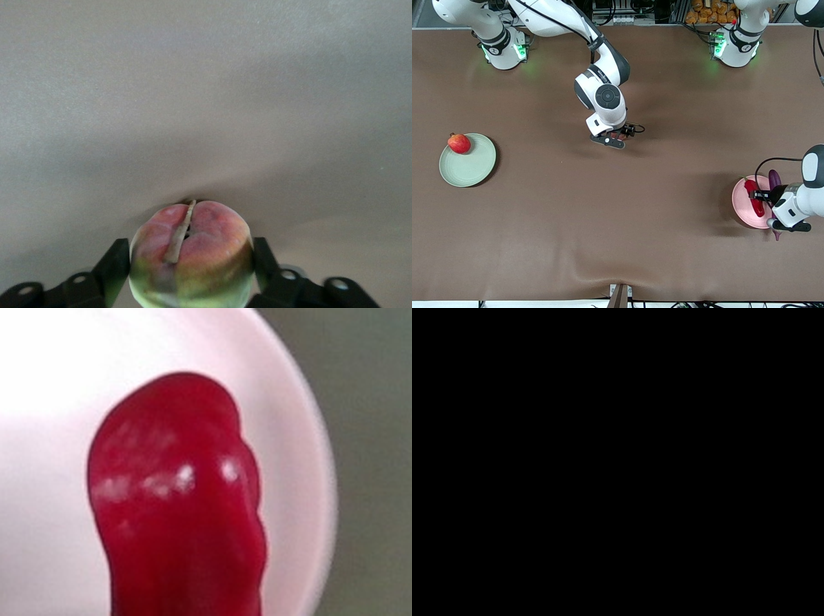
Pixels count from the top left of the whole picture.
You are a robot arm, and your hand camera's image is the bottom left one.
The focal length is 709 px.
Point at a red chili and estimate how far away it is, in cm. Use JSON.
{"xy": [179, 583], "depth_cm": 11.9}
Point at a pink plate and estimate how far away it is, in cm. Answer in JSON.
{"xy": [7, 456], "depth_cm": 22.7}
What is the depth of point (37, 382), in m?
0.220
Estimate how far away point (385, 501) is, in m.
0.263
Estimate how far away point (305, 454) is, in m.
0.229
